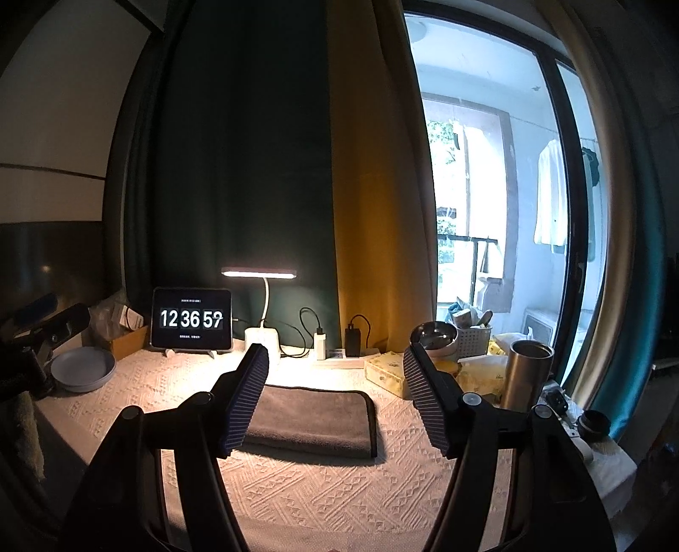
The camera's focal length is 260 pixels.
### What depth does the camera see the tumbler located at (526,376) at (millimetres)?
328

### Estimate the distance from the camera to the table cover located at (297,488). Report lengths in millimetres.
266

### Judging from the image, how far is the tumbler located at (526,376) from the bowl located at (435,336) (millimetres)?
288

